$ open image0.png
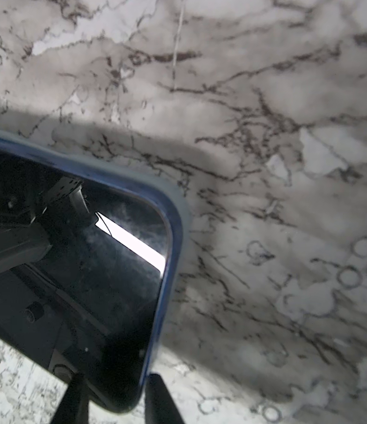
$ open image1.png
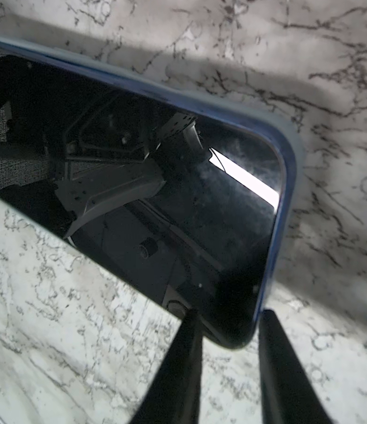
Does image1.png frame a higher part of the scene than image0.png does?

no

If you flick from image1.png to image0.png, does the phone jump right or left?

left

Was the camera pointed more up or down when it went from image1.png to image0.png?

up

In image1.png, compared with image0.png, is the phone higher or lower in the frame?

higher

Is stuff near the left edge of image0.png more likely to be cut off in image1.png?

no

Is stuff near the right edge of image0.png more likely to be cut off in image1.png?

yes

